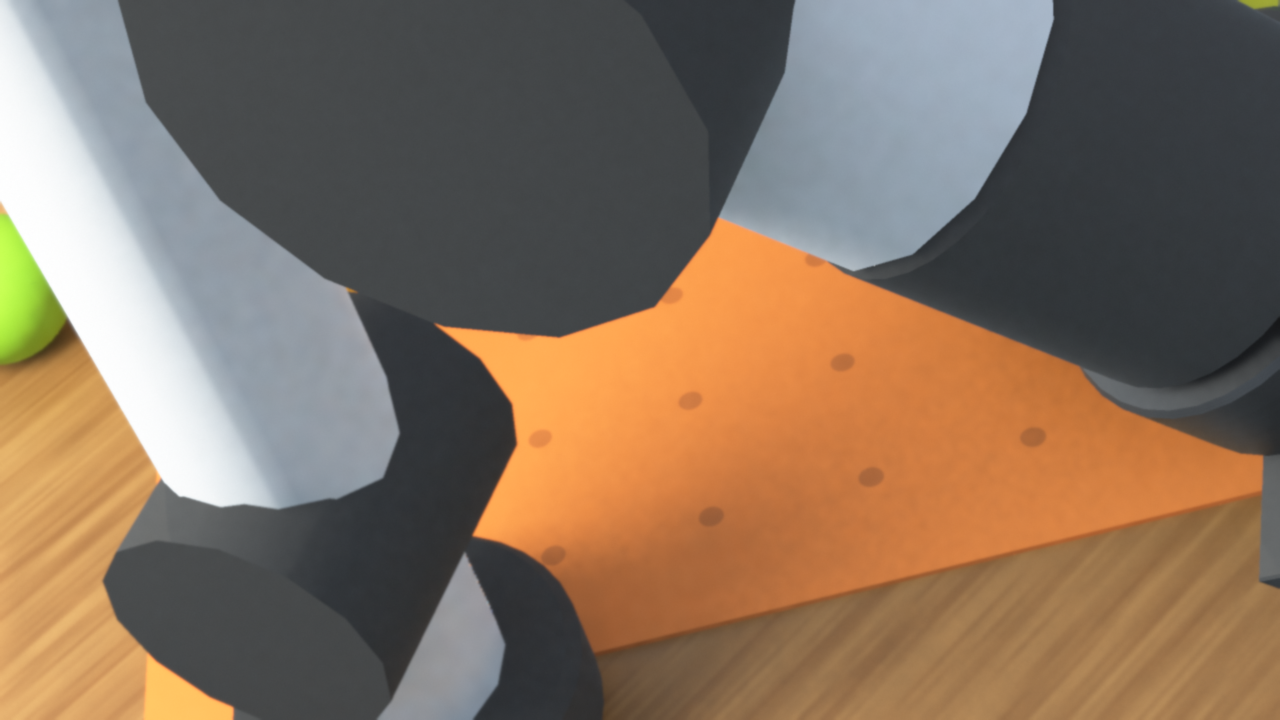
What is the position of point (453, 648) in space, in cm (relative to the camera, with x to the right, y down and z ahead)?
(-5.4, 8.3, 66.7)

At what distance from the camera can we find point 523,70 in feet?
0.96

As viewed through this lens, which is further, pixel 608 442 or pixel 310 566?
pixel 608 442

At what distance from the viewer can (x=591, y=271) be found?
1.041 feet

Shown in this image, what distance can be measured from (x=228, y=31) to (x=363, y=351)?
30.3cm

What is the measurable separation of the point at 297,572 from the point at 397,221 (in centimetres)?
28.4

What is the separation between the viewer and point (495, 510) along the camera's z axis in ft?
2.59

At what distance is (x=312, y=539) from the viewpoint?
23.56 inches

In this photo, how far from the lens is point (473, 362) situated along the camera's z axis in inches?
25.53

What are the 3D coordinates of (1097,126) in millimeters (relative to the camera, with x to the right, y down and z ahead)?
(68, -35, 344)

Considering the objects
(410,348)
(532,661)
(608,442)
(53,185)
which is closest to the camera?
(53,185)

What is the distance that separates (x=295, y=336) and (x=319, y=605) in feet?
0.24

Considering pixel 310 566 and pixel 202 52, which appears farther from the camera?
pixel 310 566

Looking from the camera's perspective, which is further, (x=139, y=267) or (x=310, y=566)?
(x=310, y=566)

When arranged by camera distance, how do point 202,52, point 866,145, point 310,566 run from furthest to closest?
1. point 310,566
2. point 866,145
3. point 202,52

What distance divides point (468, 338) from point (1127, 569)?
10.41 inches

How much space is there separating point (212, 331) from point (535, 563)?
0.19 m

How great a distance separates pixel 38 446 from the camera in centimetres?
87.0

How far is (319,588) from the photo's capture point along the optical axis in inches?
23.40

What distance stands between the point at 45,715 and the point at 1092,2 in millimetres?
536

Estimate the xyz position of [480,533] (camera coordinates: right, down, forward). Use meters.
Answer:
(-0.054, 0.059, 0.783)

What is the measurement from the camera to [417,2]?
11.40 inches

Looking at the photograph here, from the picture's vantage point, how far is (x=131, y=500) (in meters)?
0.84
